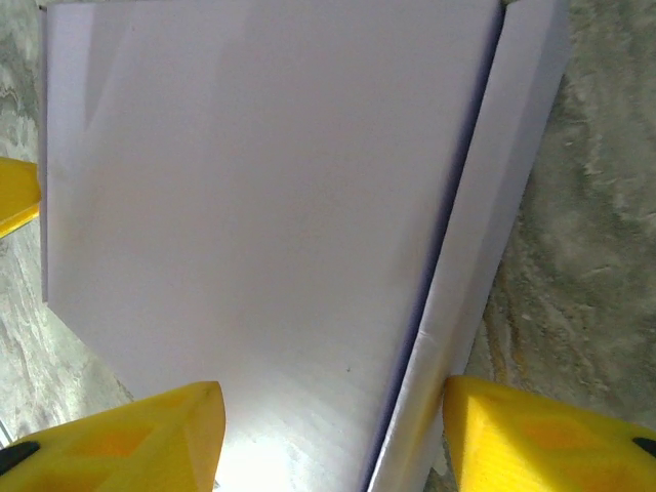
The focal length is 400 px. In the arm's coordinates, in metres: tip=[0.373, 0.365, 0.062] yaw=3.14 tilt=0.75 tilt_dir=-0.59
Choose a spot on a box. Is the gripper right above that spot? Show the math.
Box: at (333, 222)
Spot straight below the gripper: (339, 394)
Error right in the picture ≈ 0.002 m
Error up in the picture ≈ 0.040 m
Picture right, in the arm's axes = (cos(yaw), sin(yaw)) = (cos(3.14), sin(3.14)) = (-1.000, 0.002)
Picture up, in the arm's axes = (-sin(yaw), cos(yaw)) = (-0.002, -1.000)
Move = error right × picture right + error up × picture up = 0.002 × (-1.000, 0.002) + 0.040 × (-0.002, -1.000) = (-0.002, -0.040) m
Target = tip + move = (0.373, 0.365) + (-0.002, -0.040) = (0.371, 0.325) m
Length of the move = √((-0.002)² + (-0.040)²) = 0.040 m
Lined up (within 0.02 m)? 0.040 ≥ 0.02, so no
